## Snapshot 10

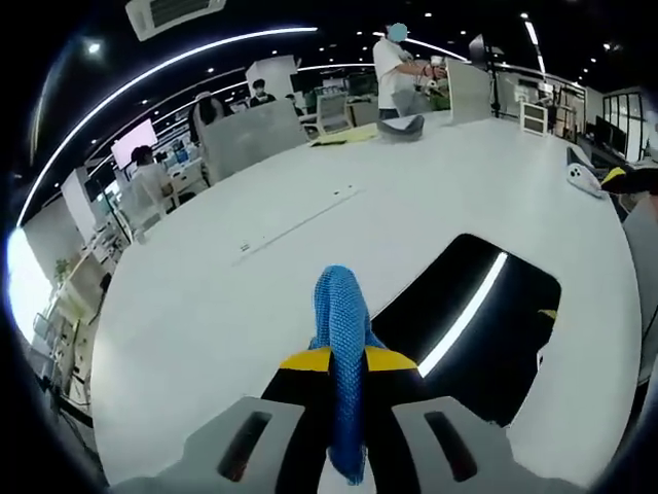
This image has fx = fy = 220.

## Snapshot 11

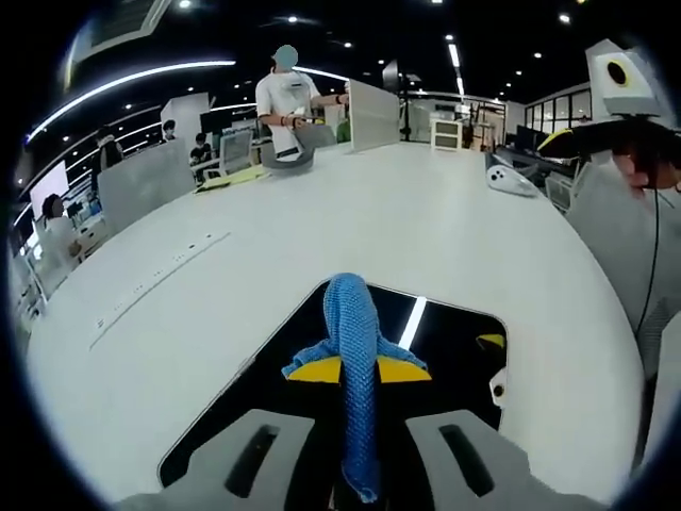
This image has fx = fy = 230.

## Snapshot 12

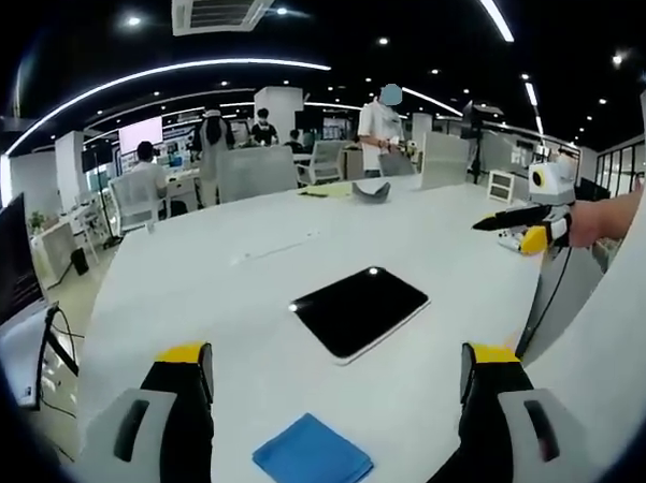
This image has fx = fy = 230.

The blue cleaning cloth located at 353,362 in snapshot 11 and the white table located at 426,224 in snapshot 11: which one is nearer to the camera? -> the blue cleaning cloth
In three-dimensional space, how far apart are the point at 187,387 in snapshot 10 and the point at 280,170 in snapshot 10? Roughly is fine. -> ~62 centimeters
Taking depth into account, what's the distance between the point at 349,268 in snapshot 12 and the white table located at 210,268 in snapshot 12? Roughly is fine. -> About 35 centimeters.
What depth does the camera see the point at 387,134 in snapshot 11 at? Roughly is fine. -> It's 127 centimeters away.
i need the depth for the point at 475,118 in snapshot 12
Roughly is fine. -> About 155 centimeters from the camera.
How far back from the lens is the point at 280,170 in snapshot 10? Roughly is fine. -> Estimated at 63 centimeters.
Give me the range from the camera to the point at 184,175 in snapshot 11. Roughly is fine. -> The point at 184,175 in snapshot 11 sits about 73 centimeters away.
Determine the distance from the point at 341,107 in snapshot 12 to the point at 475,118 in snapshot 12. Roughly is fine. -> Roughly 494 centimeters.
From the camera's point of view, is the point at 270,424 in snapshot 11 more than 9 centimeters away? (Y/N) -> N
